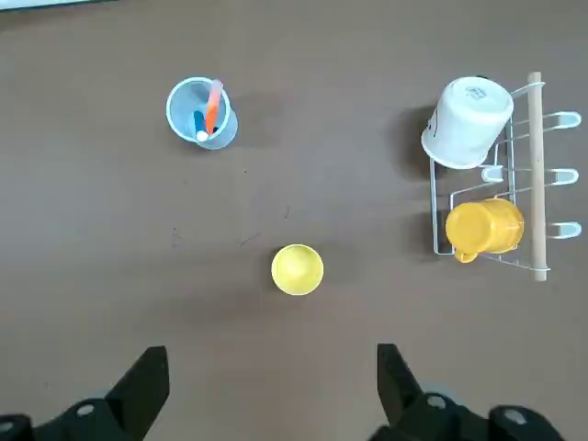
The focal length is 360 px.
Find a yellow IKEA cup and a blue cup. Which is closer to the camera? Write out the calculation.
Yellow IKEA cup: pixel (489, 225), depth ≈ 43.4 cm
Blue cup: pixel (188, 96), depth ≈ 52.5 cm
Depths: 43.4 < 52.5
Closer to the camera: yellow IKEA cup
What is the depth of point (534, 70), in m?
0.572
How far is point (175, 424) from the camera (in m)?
0.628
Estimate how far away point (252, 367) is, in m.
0.618
